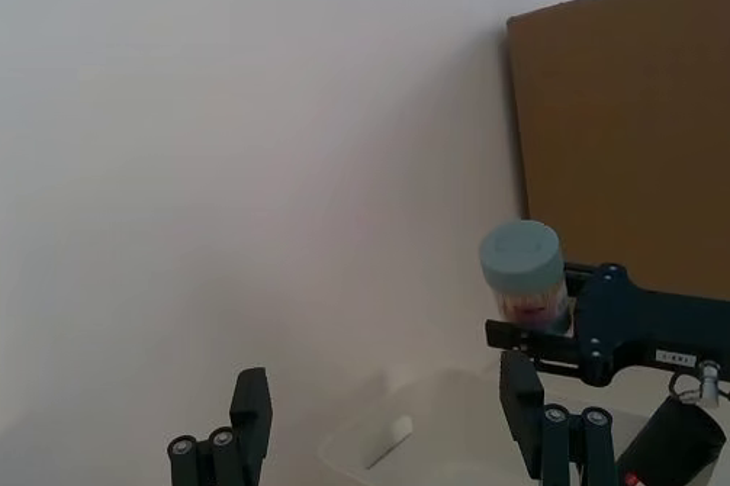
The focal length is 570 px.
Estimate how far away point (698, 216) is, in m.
0.741
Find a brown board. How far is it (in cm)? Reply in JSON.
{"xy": [637, 79], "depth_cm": 76.1}
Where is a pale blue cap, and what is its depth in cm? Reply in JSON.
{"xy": [521, 253], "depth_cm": 36.2}
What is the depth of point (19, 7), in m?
0.421
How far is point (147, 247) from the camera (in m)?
0.490
